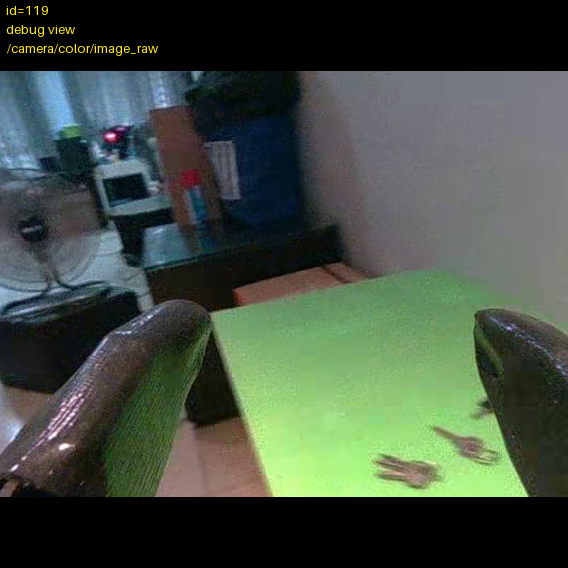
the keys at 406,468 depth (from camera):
0.38 metres.
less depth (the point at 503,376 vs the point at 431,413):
The point at 503,376.
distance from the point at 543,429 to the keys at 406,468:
0.35 metres.
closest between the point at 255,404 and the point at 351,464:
The point at 351,464.
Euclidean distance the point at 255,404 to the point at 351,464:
0.14 metres.
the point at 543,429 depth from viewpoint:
0.07 metres.
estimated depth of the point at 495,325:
0.09 metres.
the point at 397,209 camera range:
0.89 metres.
